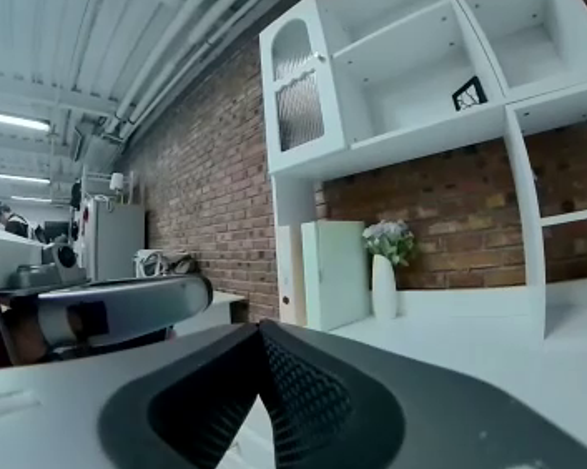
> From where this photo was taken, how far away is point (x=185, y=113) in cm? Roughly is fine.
Somewhere near 196 centimeters.
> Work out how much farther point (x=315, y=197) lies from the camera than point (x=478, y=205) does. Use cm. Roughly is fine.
32 centimeters, approximately.
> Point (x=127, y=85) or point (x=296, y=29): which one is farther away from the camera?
I think point (x=127, y=85).
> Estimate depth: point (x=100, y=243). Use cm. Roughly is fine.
Point (x=100, y=243) sits about 200 centimeters away.
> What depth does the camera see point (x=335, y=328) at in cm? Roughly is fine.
74 centimeters.
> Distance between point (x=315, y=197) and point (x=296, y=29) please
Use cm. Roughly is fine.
About 67 centimeters.
